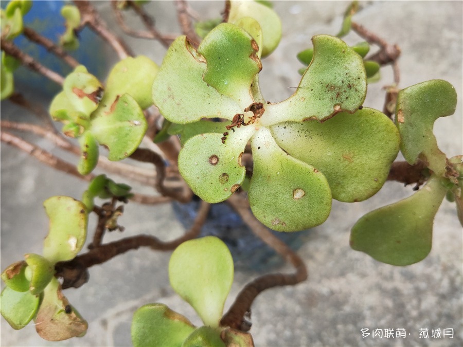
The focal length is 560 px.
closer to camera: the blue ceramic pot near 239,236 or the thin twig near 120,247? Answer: the thin twig
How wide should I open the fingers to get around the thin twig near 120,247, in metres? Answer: approximately 0.005m
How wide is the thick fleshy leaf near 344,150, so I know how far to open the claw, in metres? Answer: approximately 0.027m
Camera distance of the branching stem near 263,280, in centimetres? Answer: approximately 22.8cm
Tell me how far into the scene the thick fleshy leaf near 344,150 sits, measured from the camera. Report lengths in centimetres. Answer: approximately 17.9cm
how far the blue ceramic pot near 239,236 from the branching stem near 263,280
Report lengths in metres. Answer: approximately 0.079m
